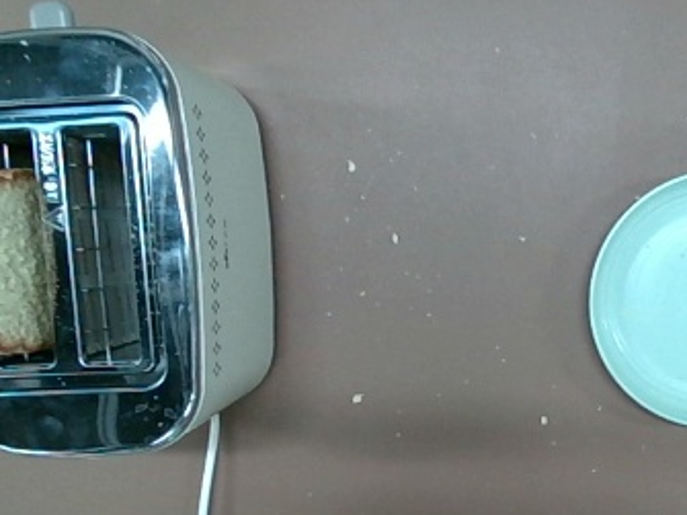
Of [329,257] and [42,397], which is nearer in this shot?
[42,397]

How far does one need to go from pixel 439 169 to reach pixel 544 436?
22.9 centimetres

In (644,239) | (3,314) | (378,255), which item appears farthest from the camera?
(378,255)

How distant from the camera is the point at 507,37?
2.012 ft

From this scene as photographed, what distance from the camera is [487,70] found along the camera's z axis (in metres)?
0.62

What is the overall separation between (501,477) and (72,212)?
1.226 ft

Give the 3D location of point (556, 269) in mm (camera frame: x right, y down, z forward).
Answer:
(168, 9, 613)

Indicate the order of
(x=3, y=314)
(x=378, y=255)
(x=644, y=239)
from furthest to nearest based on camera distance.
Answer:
1. (x=378, y=255)
2. (x=644, y=239)
3. (x=3, y=314)

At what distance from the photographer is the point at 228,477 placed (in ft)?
2.20

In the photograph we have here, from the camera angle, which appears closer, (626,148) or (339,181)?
(626,148)

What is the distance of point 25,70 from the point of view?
48.5 centimetres

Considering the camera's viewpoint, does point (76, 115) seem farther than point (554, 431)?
No

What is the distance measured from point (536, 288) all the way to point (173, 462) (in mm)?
333

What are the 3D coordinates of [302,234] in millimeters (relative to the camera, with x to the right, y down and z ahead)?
(-31, -17, 649)

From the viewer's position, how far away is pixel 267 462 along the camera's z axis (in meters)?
0.66

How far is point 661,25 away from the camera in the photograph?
591mm

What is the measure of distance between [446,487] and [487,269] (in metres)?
0.18

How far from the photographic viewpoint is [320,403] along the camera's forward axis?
652mm

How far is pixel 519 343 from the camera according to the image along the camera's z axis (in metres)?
0.62

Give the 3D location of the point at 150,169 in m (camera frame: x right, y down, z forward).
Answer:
(-0.107, -0.049, 0.476)

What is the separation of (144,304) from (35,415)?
3.76 inches

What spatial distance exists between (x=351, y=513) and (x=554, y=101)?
371mm

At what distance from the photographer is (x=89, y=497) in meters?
0.69
